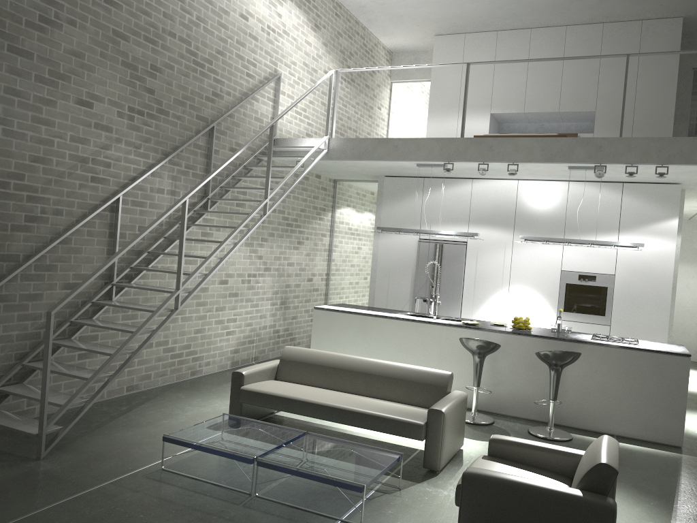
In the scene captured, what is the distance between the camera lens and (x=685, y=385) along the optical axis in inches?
245

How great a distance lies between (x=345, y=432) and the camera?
5.85 metres

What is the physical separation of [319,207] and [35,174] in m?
5.47

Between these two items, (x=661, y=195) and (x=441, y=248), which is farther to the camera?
(x=441, y=248)

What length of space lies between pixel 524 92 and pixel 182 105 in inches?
257

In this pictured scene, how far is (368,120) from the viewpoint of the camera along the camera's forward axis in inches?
469

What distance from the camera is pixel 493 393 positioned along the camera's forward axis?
7.03m

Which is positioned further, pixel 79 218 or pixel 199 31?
pixel 199 31

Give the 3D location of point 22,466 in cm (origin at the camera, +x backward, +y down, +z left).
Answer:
(-440, 150, 238)

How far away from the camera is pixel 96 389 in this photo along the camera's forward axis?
6173mm

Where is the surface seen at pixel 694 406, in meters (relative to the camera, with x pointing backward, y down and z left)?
(-8.35, 2.00, -4.79)

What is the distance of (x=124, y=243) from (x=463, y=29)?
305 inches

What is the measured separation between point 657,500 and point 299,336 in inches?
246

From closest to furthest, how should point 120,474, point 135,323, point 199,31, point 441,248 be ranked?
point 120,474 → point 135,323 → point 199,31 → point 441,248

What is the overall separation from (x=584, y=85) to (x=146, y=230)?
27.1 ft

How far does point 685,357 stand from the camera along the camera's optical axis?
624cm

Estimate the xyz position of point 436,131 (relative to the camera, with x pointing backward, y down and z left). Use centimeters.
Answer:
(-1153, -248, -168)

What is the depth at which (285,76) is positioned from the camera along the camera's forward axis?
354 inches

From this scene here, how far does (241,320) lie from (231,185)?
189 centimetres

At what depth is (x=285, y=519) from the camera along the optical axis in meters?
3.90

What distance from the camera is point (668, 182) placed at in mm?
7976

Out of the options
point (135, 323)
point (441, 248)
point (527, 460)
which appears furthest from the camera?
point (441, 248)

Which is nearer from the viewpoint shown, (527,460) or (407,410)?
(527,460)
